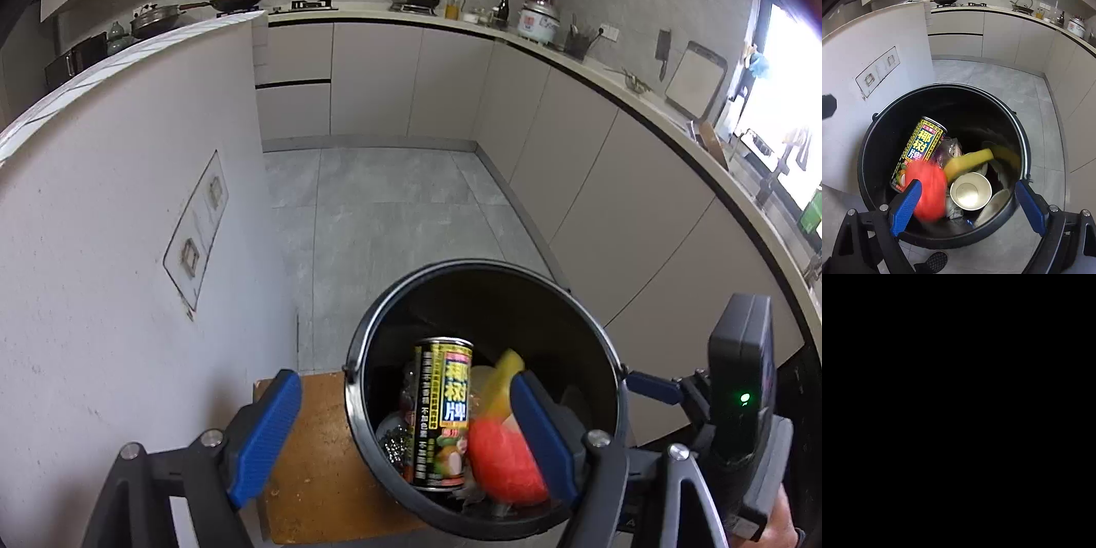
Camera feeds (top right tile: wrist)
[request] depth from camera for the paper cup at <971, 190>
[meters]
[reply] Its depth is about 0.217 meters.
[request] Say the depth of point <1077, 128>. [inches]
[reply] Looks like 24.7 inches.
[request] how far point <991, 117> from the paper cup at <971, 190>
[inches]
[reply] Straight line: 5.3 inches.
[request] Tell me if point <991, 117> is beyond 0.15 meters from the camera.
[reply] yes
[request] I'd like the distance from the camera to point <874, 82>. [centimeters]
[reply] Depth: 30.0 centimeters.
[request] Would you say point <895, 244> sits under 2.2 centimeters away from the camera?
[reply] no
